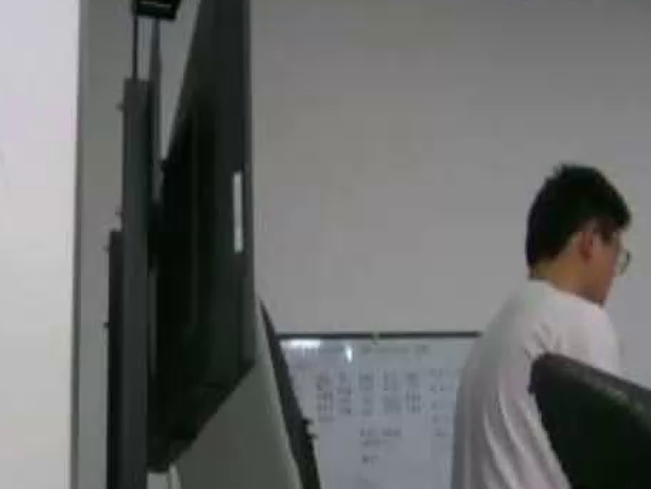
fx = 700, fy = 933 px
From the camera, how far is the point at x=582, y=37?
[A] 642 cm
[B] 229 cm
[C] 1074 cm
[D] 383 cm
D
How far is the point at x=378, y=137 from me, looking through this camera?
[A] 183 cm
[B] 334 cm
B
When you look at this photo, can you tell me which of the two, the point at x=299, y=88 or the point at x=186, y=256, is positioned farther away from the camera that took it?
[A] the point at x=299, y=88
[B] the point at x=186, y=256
A
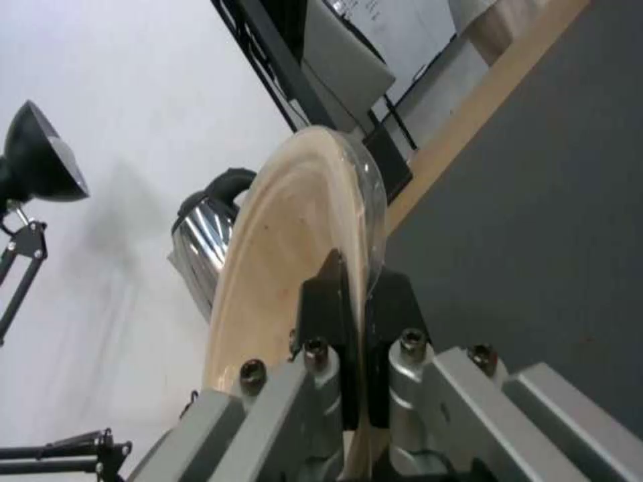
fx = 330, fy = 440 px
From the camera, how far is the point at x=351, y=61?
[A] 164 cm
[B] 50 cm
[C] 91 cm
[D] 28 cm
A
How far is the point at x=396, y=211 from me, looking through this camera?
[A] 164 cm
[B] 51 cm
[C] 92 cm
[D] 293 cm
B
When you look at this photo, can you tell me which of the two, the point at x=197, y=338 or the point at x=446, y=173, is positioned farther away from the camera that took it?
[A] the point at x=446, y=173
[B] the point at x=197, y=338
B
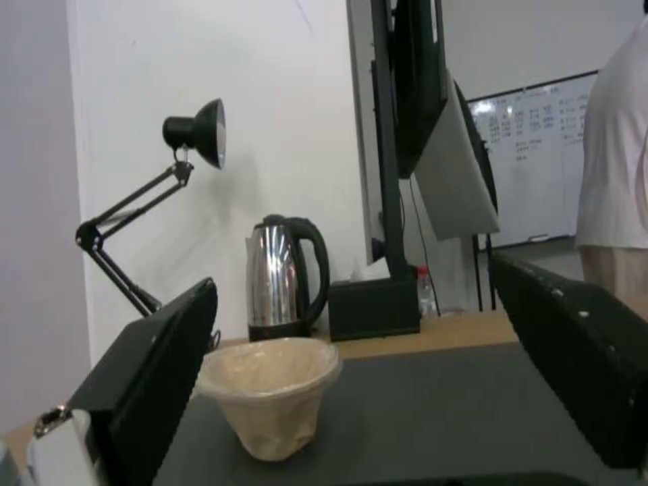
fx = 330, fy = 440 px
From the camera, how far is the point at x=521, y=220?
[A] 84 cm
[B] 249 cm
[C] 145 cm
B
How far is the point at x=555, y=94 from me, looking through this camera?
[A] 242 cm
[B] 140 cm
A
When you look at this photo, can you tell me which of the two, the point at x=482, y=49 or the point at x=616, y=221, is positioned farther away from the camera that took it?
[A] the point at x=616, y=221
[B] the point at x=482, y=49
B
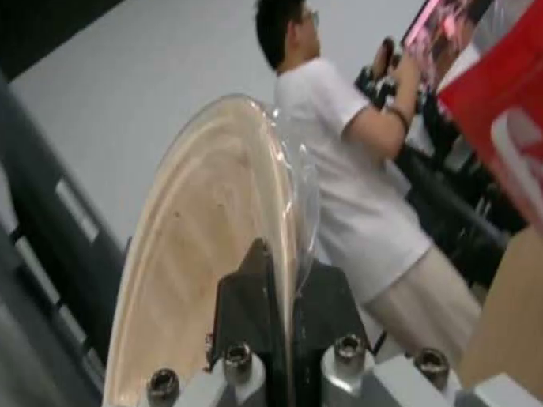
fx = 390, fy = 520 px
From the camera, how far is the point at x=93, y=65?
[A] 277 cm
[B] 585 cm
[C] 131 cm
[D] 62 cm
A
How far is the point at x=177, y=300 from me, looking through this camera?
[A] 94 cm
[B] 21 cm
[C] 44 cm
B
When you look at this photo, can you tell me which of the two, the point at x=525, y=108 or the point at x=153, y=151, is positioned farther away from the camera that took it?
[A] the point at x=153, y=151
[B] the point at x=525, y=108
A
